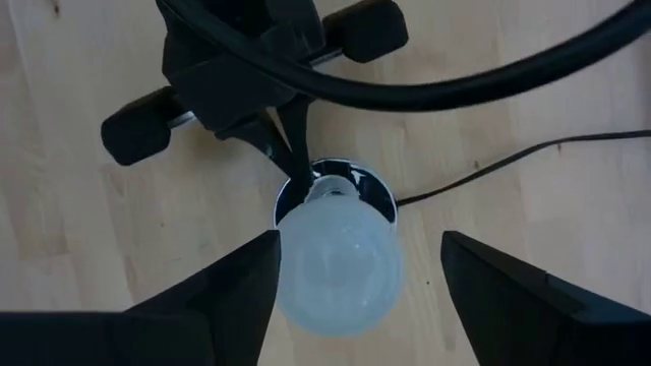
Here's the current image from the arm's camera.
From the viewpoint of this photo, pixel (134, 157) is 19.7 centimeters away.
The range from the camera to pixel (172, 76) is 13.7 centimeters.
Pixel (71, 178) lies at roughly 27.7 centimeters from the camera.
